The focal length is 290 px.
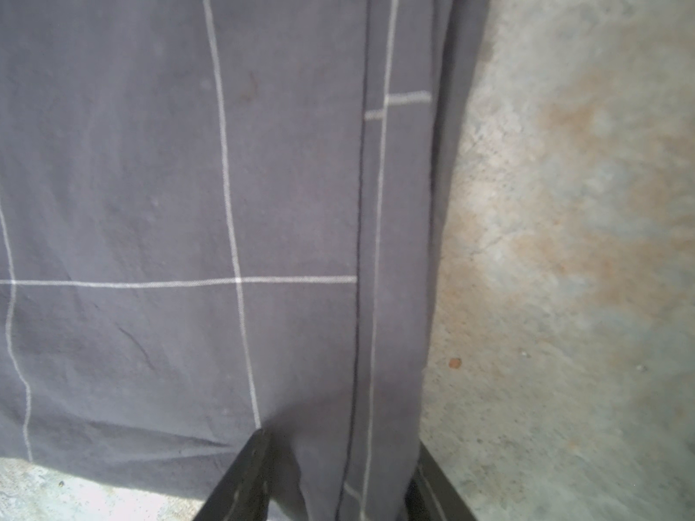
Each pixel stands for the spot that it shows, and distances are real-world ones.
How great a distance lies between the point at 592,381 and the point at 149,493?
164 millimetres

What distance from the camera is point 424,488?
67mm

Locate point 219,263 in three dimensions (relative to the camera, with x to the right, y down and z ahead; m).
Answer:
(-0.040, 0.001, 0.090)

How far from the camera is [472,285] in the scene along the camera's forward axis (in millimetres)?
90

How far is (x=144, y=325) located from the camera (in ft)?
0.317

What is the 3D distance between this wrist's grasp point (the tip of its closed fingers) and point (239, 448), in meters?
0.037

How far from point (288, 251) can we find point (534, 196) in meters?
0.072

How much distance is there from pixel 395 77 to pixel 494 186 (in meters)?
0.039

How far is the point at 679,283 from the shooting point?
3.19 inches

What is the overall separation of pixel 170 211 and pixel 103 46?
51mm

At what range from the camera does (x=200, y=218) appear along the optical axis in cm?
8.9

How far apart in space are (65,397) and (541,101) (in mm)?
187

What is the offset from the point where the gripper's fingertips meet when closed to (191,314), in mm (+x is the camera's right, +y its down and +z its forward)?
(-48, -37, 0)

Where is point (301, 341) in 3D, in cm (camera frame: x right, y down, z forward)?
(-1.5, 2.4, 9.0)

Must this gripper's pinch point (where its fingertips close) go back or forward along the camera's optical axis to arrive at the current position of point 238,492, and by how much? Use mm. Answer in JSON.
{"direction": "back", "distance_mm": 32}

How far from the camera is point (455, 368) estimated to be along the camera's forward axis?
0.303 feet

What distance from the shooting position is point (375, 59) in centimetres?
7.8

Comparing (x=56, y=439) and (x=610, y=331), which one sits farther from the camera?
(x=56, y=439)

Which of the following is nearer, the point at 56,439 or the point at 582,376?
the point at 582,376

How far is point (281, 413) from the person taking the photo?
0.308 feet

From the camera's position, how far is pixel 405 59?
7.8 centimetres

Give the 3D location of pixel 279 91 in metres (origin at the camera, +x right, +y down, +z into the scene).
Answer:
(-0.019, -0.043, 0.082)

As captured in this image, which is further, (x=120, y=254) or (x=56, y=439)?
(x=56, y=439)

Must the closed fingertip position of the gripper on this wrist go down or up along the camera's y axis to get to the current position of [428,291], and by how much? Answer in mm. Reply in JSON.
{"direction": "up", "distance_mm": 45}

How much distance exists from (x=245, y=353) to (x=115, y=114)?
0.081 meters
